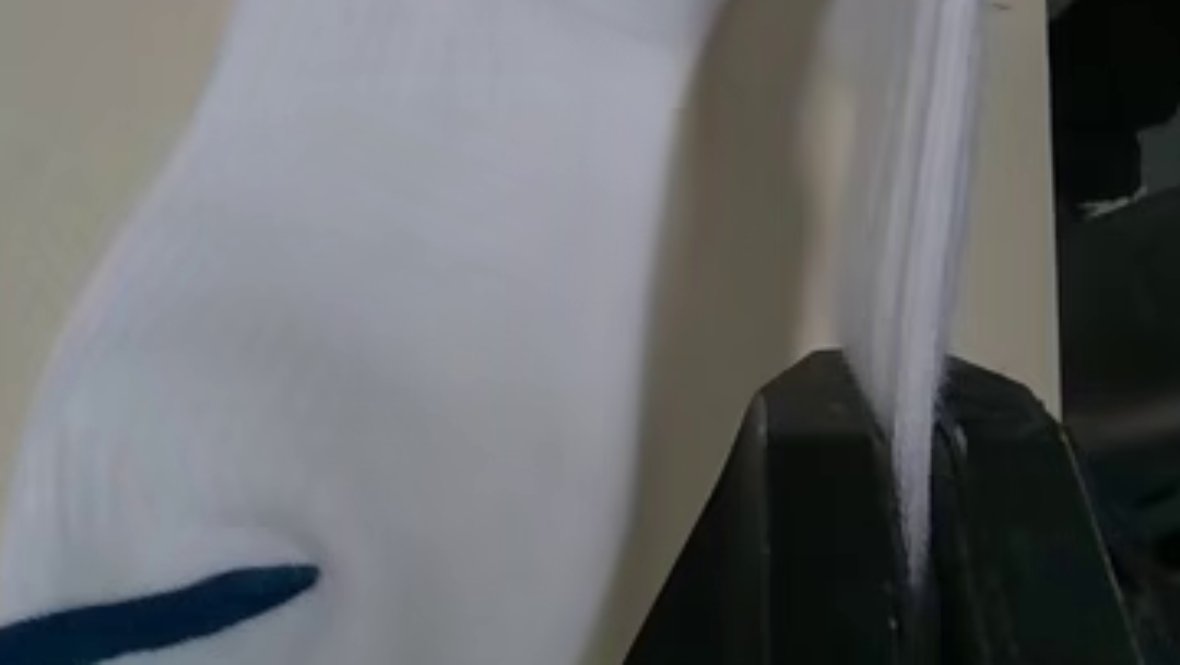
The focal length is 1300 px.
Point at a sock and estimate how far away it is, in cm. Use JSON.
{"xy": [316, 512], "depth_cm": 17.0}
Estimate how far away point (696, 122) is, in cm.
22.3
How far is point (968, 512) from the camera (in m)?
0.068
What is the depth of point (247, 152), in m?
0.203
